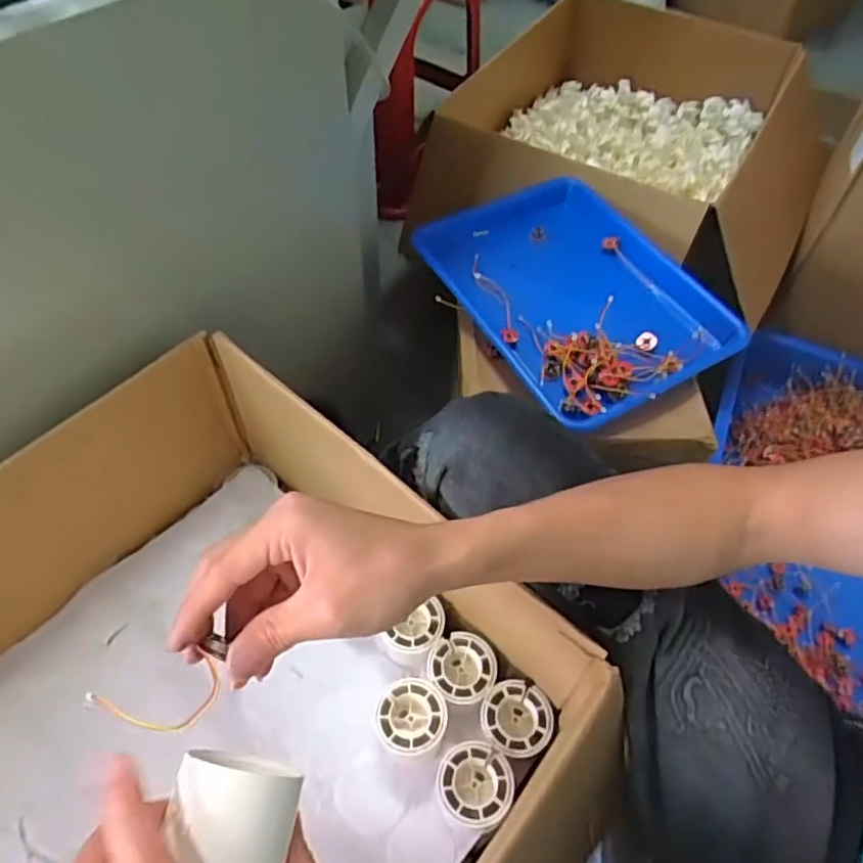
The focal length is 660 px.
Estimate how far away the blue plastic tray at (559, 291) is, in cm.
74.9
